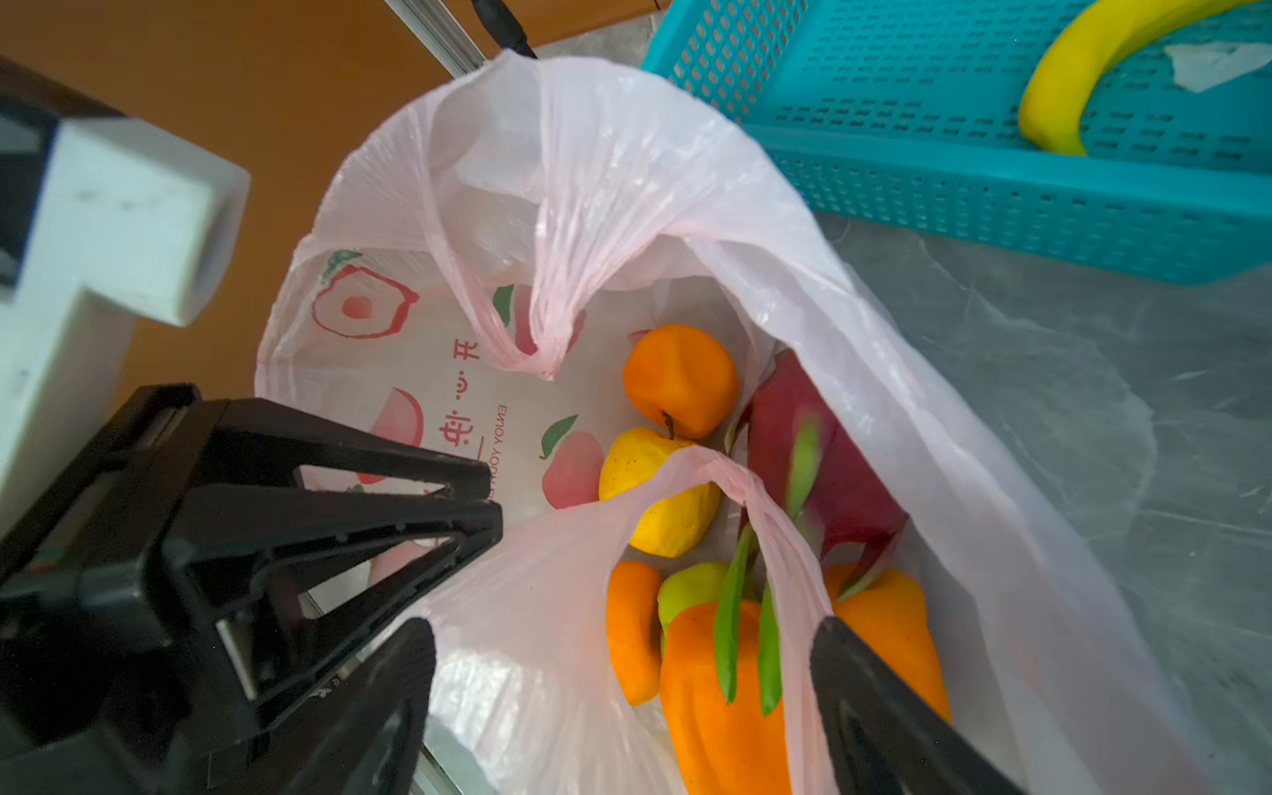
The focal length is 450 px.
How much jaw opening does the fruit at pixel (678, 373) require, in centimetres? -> approx. 7.2 centimetres
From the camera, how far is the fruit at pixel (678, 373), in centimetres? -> approx. 26.8 centimetres
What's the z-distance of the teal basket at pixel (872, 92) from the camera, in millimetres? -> approx. 328 millimetres
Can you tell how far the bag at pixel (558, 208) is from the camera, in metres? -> approx. 0.147 metres
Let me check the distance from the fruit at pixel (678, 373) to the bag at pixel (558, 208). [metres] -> approx. 0.141 metres
